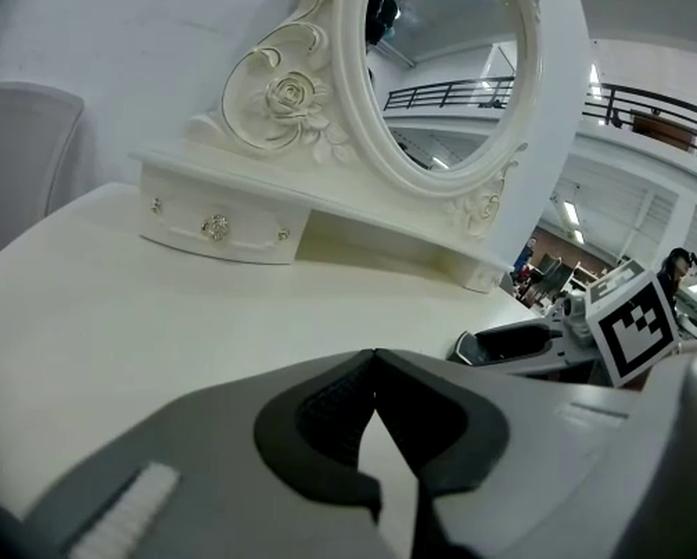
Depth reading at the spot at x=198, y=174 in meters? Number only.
0.139

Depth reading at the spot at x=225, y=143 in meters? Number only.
0.224

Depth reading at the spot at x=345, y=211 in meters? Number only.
0.213

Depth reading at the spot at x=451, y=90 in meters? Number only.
3.062

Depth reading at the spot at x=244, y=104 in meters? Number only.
0.205

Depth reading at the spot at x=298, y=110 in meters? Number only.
0.220

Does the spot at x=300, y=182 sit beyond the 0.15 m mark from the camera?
yes

